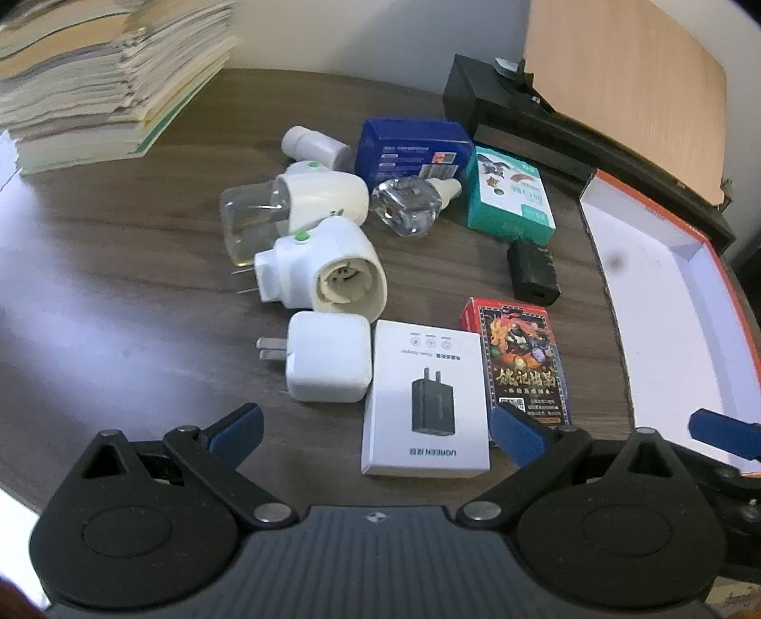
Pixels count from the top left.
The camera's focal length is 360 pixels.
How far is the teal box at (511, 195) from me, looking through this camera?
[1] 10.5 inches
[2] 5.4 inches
[1]
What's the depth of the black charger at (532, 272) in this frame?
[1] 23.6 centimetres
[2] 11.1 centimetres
[1]
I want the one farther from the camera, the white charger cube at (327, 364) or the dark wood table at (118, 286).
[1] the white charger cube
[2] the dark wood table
[2]
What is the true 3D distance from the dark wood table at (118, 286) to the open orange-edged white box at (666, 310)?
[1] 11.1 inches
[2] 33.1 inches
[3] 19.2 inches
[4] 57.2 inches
[3]
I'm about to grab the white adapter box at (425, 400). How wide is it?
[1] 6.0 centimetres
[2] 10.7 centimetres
[1]
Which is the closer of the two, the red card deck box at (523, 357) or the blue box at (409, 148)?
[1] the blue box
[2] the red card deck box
[2]
